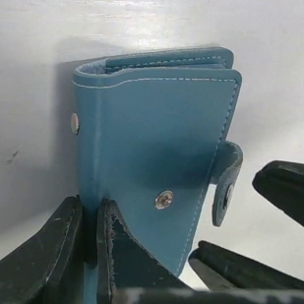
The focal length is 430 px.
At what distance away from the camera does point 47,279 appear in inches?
3.02

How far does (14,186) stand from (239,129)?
110 millimetres

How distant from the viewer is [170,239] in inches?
7.39

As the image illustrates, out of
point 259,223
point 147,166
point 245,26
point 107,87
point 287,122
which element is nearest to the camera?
point 107,87

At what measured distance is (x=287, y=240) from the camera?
0.290m

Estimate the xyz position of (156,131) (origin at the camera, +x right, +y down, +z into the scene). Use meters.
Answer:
(0.001, -0.007, 0.151)

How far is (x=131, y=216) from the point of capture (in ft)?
0.535

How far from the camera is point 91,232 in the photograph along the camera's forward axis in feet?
0.351

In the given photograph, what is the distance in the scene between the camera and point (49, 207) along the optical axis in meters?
0.156

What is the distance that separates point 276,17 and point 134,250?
131 millimetres

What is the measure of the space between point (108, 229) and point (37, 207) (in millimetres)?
53

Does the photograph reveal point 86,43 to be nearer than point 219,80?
Yes

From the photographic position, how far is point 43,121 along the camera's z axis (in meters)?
0.139

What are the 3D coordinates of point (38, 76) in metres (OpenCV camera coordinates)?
(-0.035, -0.024, 0.130)

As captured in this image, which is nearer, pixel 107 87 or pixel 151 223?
pixel 107 87

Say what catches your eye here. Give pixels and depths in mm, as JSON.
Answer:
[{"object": "card holder", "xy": [147, 146], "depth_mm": 152}]

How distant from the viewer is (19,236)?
0.153 metres

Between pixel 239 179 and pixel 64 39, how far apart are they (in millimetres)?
127
